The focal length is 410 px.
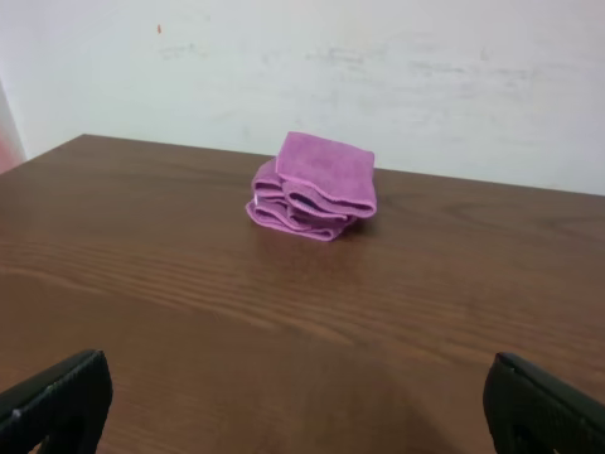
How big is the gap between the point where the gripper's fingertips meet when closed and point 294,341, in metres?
0.234

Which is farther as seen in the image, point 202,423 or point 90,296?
point 90,296

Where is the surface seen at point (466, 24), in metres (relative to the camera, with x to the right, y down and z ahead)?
(0.213, -0.262, 0.530)

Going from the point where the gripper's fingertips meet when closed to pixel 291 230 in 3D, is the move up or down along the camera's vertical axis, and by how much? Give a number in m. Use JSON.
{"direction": "up", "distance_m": 0.030}

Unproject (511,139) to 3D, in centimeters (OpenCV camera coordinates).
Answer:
(29.3, -12.3, 57.9)

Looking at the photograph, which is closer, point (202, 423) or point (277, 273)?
point (202, 423)

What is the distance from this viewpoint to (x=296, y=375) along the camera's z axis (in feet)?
0.968

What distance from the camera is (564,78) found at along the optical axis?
53.0 centimetres

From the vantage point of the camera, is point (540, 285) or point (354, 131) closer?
point (540, 285)

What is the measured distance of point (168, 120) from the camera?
0.709 meters

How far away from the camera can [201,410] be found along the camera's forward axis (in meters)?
0.268

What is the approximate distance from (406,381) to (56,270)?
33.1 cm

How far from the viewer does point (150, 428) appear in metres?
0.255

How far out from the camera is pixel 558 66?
525mm

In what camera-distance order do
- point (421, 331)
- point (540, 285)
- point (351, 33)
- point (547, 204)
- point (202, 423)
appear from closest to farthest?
1. point (202, 423)
2. point (421, 331)
3. point (540, 285)
4. point (547, 204)
5. point (351, 33)

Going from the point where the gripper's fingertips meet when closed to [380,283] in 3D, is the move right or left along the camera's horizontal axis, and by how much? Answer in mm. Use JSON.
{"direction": "right", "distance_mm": 75}

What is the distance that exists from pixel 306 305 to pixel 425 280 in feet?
0.392

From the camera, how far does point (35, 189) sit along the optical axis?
52.7cm

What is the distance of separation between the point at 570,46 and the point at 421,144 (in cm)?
21.3

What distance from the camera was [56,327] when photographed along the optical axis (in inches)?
12.77

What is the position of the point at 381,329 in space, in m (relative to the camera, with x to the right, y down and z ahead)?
(0.064, 0.084, 0.336)

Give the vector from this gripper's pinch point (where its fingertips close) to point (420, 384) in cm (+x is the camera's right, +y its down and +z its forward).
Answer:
(8.7, 7.8, 19.7)

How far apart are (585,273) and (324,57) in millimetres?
427

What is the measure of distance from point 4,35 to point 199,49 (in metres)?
0.391

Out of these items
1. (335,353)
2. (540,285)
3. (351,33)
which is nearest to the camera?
(335,353)

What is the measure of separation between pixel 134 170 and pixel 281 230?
0.881 feet

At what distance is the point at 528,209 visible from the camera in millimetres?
520
